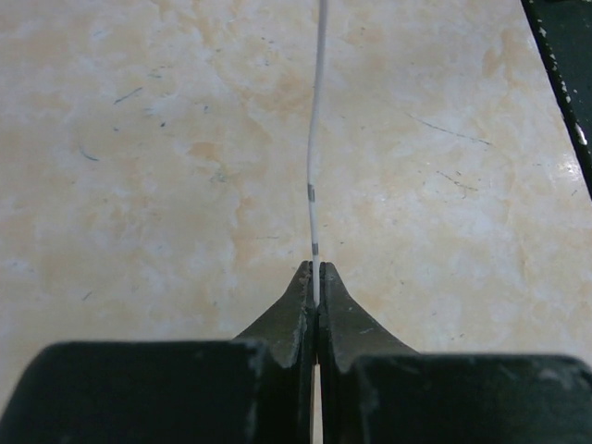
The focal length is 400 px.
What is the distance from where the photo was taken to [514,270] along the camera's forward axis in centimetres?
26.6

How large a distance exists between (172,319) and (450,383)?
25.7 cm

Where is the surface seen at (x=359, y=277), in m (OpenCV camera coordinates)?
(0.043, 0.037, 0.269)

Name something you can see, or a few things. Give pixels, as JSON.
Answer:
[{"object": "whitish cable", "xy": [314, 157]}]

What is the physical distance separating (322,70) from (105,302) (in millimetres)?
231

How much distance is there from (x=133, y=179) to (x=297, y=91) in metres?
0.14

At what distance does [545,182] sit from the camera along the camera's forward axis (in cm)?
28.3

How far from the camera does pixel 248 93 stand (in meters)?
0.31

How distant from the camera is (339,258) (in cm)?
27.4

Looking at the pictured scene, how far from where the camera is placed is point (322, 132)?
11.85 inches

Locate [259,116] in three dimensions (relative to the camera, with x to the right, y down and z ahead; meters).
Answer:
(-0.027, -0.081, 0.306)

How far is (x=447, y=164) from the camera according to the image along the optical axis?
0.29 metres

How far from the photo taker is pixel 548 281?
0.864 feet

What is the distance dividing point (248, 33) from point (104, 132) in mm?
137

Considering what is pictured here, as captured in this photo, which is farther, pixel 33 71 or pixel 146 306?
pixel 33 71

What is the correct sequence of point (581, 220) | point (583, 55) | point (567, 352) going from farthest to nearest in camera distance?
1. point (583, 55)
2. point (581, 220)
3. point (567, 352)

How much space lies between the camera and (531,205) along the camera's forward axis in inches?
10.97

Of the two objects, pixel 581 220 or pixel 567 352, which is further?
pixel 581 220
